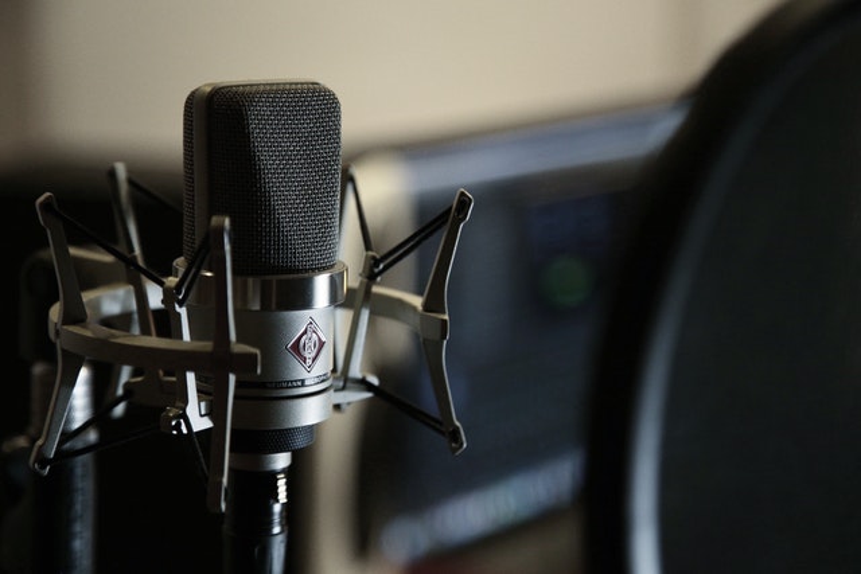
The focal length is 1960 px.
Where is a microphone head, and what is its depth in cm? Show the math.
Location: (264, 172)
Endpoints: (246, 82), (284, 273)
Span in pixels = √((284 - 246)² + (273 - 82)²) = 195 px
Real span ≈ 6.4 cm
Distance = focal length · real span / span in pixels = 1960 · 6.4 / 195 = 64.3 cm
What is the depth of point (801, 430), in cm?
71.8
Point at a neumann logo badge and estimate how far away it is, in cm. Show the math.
Location: (308, 344)
Endpoints: (303, 366), (312, 319)
Span in pixels = √((312 - 303)² + (366 - 319)²) = 48 px
Real span ≈ 1.6 cm
Distance = focal length · real span / span in pixels = 1960 · 1.6 / 48 = 65.3 cm
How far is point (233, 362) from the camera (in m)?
0.598
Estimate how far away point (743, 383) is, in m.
0.722
